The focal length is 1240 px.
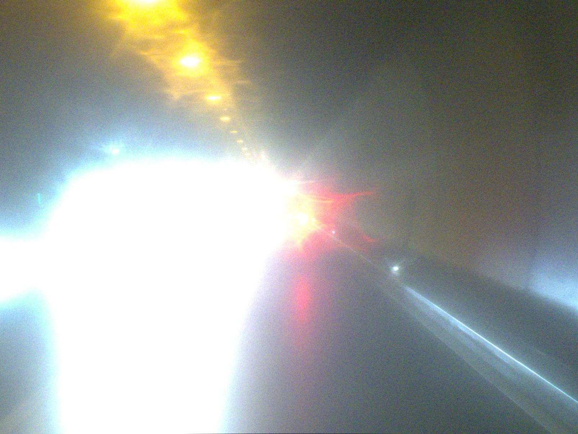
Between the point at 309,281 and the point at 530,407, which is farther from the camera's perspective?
the point at 309,281

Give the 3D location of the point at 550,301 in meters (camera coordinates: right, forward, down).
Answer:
(3.25, 15.39, 1.05)

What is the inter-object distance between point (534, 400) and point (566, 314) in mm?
4661

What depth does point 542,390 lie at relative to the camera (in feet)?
31.0

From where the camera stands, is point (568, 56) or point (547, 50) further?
point (547, 50)

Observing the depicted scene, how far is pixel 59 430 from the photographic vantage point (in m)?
8.08

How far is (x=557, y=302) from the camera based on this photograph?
15129 mm

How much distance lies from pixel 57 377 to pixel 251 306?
1644cm

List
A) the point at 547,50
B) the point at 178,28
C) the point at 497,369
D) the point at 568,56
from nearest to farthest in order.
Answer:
the point at 497,369 → the point at 568,56 → the point at 547,50 → the point at 178,28

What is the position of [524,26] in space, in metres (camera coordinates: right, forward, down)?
(3.27, 17.20, -2.63)

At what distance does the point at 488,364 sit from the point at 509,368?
0.44 m

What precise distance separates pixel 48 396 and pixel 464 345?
5.01m

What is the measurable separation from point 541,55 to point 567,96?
1329mm

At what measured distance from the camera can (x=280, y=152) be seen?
86.2 ft

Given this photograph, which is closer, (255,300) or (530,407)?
(530,407)

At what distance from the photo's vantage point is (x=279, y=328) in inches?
1032

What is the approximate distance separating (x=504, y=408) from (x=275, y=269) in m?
17.2

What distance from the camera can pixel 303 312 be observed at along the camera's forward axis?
86.0 ft

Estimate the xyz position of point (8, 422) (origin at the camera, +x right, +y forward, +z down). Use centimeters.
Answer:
(-178, 784, 129)

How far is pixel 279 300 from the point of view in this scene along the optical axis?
26513mm

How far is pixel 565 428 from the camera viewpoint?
8151 millimetres

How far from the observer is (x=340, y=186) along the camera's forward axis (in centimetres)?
2654

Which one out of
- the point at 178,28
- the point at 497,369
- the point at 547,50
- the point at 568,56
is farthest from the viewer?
the point at 178,28
